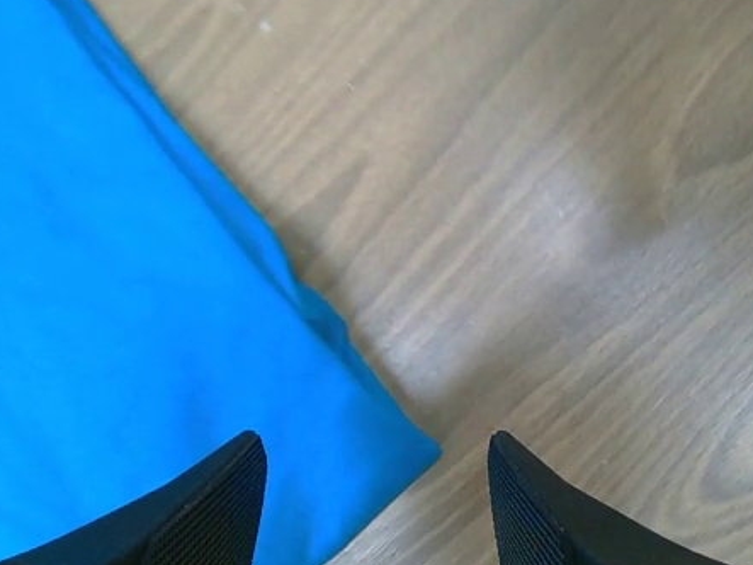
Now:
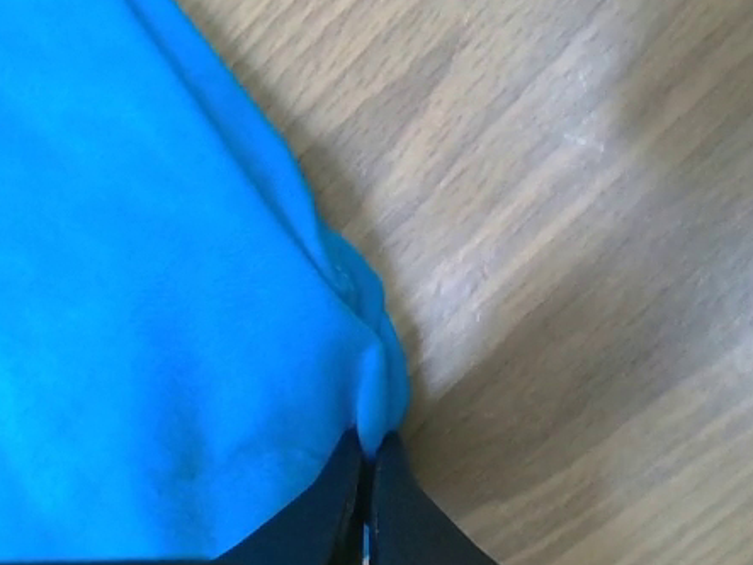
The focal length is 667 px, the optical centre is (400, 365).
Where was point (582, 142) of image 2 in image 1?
[450, 225]
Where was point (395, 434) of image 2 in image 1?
moved
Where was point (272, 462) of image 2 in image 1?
hidden
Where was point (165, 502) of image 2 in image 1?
hidden
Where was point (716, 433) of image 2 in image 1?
[563, 427]
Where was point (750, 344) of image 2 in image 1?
[578, 359]
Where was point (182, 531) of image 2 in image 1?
hidden
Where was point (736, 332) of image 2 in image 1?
[568, 351]
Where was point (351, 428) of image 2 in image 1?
moved
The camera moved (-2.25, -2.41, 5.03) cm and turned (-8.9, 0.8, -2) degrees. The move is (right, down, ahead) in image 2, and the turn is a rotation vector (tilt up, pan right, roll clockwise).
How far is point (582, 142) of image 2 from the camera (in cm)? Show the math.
Match in image 1: (450, 225)
Lens distortion: small
Corrected for the turn = (450, 225) rotated by (8.9, -0.8, 2) degrees = (450, 114)
Parallax in x = 450 - 582 = -132 px
Pixels from centre = 450 - 400 = 50 px
Depth = (focal length × move right - pixels from centre × move ahead) / parallax = (667 × (-2.25) - 50 × 5.03) / (-132) = (-1500.75 - 251.5) / (-132) = -1752.25 / (-132) = 13.3 cm
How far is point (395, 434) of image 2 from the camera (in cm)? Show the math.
Match in image 1: it moved, so can't triangulate
Depth ≈ 14.2 cm
